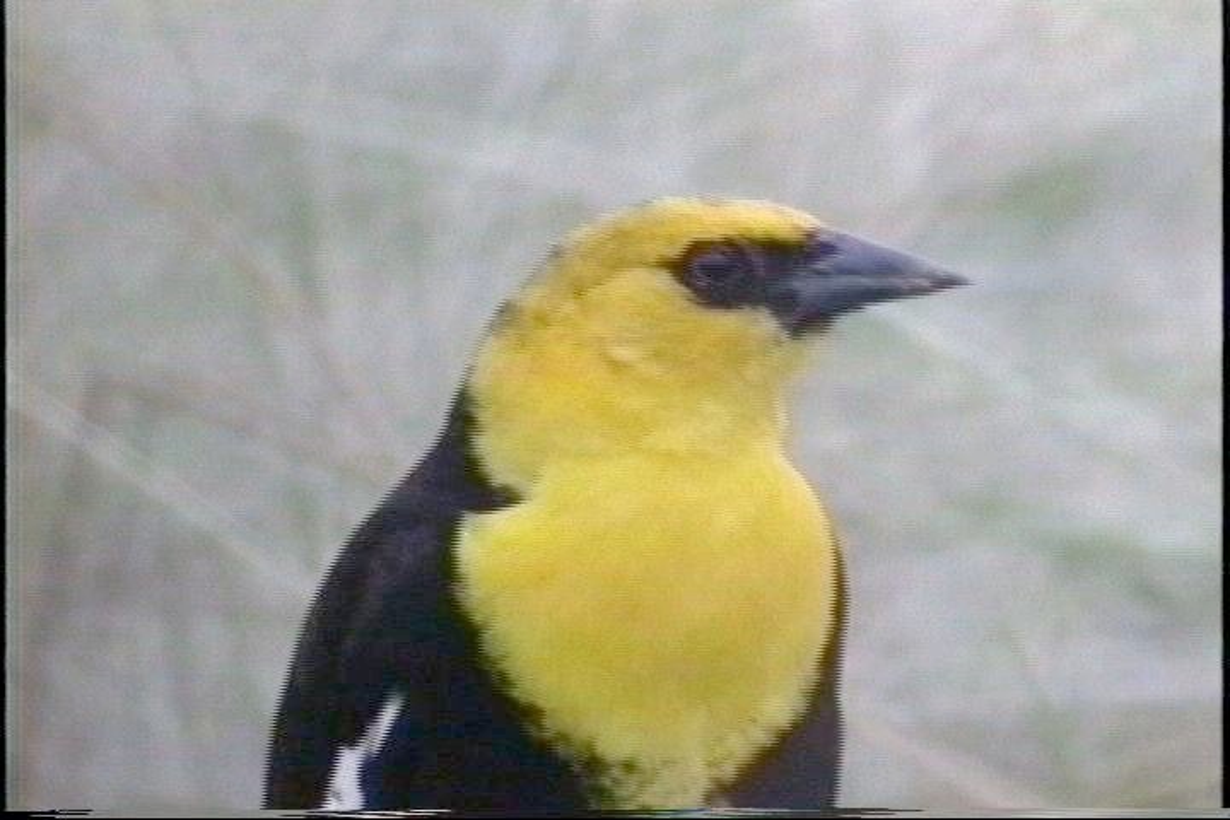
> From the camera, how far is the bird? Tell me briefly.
About 30.4 centimeters.
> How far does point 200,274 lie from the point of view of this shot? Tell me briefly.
Approximately 32.8 centimeters.
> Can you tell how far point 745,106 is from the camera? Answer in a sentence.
That's 32.8 centimeters.
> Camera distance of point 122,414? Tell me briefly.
32.8 centimeters or so.
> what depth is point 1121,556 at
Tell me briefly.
Approximately 32.8 centimeters.
